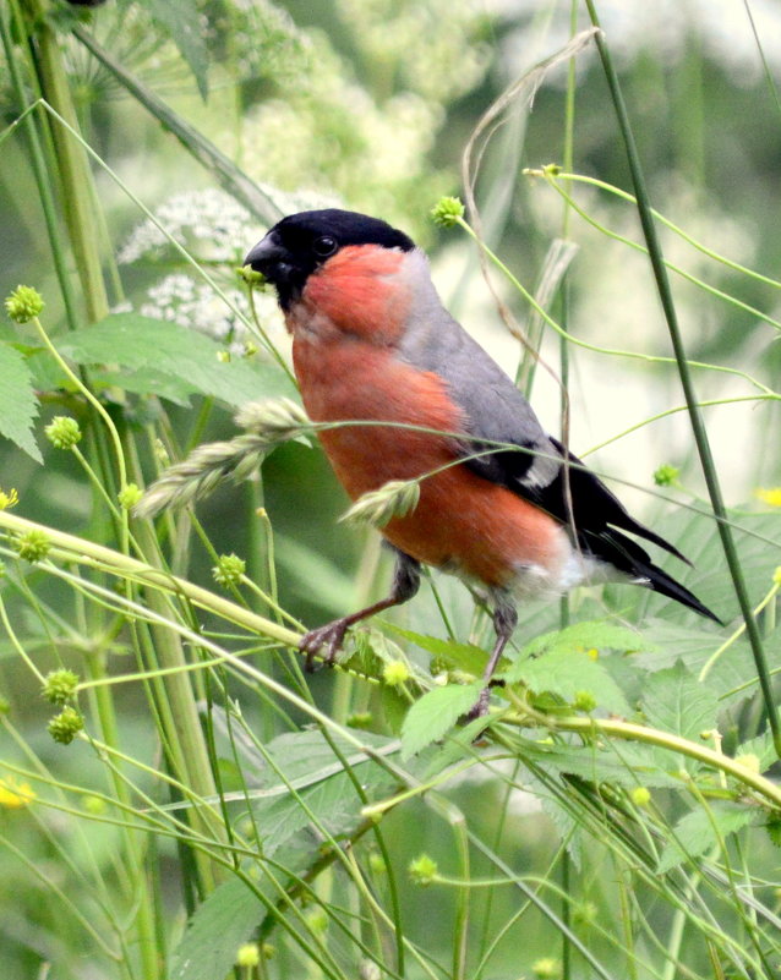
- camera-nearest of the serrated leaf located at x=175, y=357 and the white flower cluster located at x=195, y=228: serrated leaf
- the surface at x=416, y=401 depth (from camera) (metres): 0.54
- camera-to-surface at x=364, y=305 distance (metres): 0.55
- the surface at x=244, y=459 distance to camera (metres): 0.37
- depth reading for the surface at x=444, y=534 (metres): 0.54
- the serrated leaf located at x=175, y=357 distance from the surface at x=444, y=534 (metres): 0.11
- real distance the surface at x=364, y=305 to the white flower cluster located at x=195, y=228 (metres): 0.05
